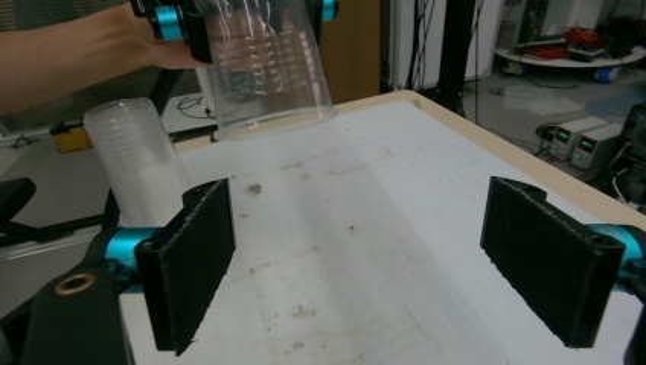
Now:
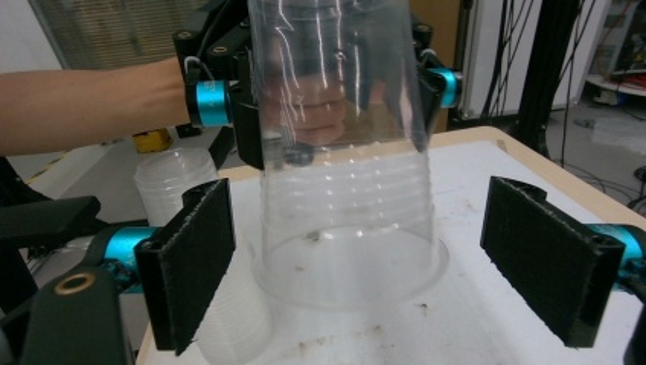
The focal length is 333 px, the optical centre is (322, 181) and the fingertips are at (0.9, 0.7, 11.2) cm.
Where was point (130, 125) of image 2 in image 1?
[70, 80]
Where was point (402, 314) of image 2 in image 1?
[334, 235]
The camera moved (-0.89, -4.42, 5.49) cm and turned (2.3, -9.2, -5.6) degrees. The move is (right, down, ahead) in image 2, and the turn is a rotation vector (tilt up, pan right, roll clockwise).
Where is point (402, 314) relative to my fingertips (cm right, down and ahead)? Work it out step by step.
Match in image 1: (334, 235)
Lens distortion: small
Corrected for the turn = (334, 235) rotated by (-2.3, 9.2, 5.6) degrees = (382, 254)
Parallax in y = 254 - 314 = -60 px
Pixels from centre = 254 - 181 = 73 px
Depth = (focal length * move down - pixels from centre * move ahead) / parallax = (333 * (-4.42) - 73 * 5.49) / (-60) = (-1471.86 - 400.77) / (-60) = -1872.63 / (-60) = 31.2 cm
Right of the camera = (x - centre x) * depth / focal length = (402 - 322) * 31.2 / 333 = 7.5 cm
Down from the camera = (y - centre y) * depth / focal length = (314 - 181) * 31.2 / 333 = 12.5 cm
From the fingertips = (right, down, depth) - fingertips = (7.5, 12.5, 31.2) - (0.9, 0.7, 11.2) = (6.6, 11.8, 20.0) cm
Is that point where the fingertips would close? no
